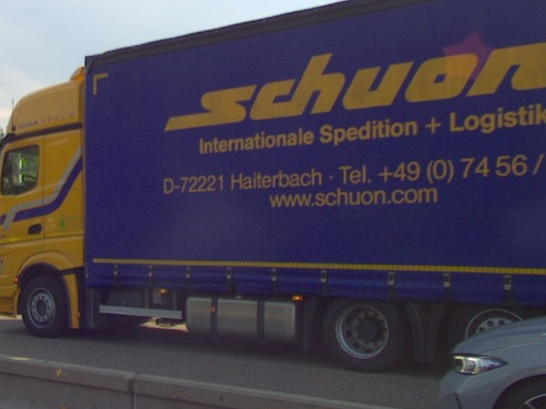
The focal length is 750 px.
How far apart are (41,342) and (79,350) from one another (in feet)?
2.64

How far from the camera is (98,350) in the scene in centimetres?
984

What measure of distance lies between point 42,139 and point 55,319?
8.72ft

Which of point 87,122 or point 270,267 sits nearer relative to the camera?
point 270,267

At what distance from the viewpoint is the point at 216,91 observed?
369 inches

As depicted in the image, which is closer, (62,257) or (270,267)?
(270,267)

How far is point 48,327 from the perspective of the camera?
10710mm

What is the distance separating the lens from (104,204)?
1018cm

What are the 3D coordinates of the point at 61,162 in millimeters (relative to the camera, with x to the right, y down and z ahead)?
(-3050, -625, 10601)

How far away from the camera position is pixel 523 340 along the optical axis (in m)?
5.34

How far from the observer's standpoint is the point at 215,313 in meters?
9.41

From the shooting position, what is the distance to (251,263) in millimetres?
9083

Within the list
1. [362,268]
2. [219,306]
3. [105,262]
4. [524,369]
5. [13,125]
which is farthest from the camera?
[13,125]

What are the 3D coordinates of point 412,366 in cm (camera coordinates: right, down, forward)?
(141, 167, 842)

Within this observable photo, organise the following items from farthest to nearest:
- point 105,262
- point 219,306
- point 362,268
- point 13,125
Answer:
point 13,125 → point 105,262 → point 219,306 → point 362,268

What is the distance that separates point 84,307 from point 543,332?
21.9ft

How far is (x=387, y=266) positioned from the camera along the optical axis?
8.36m

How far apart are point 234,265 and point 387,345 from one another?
6.32ft

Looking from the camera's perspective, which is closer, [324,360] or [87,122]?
[324,360]

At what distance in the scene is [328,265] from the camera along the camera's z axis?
8651 mm

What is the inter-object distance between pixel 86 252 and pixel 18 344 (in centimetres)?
162

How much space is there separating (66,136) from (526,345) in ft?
23.9

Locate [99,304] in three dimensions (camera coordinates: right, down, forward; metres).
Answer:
(-2.43, 1.37, 10.33)
